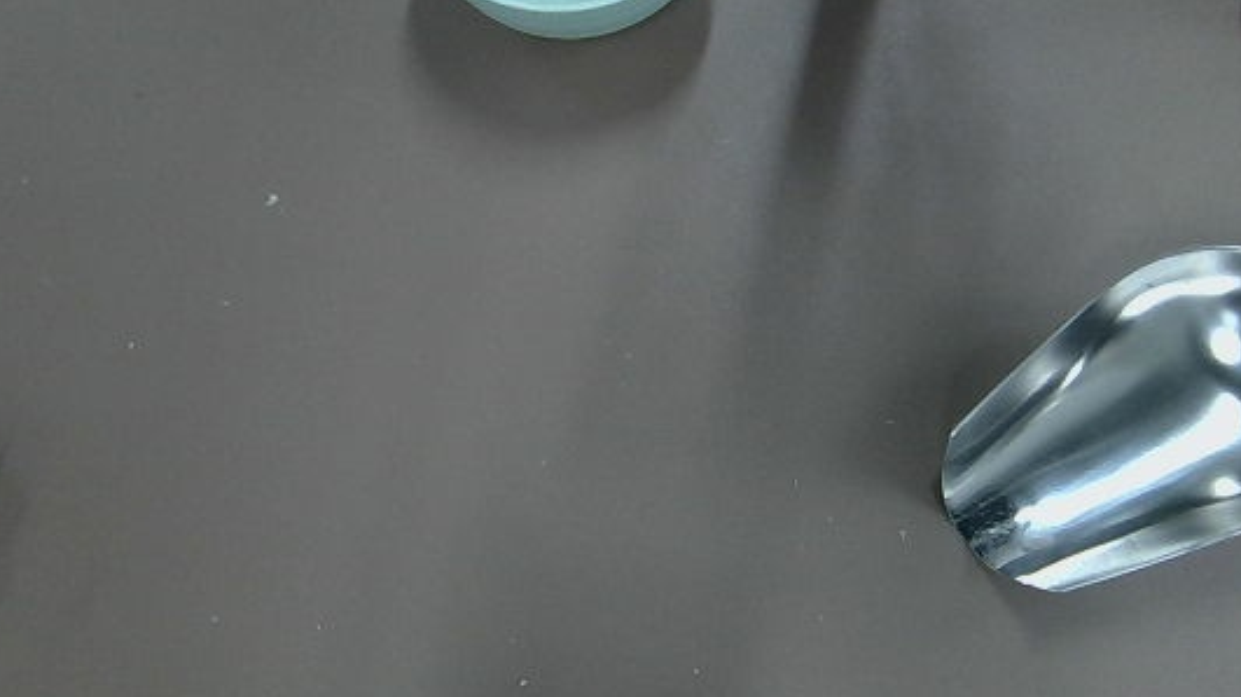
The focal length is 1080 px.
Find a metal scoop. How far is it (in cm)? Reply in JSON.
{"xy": [1204, 396], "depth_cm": 38.5}
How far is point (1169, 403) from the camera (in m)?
0.39
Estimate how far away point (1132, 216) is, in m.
0.44
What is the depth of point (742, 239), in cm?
44.7
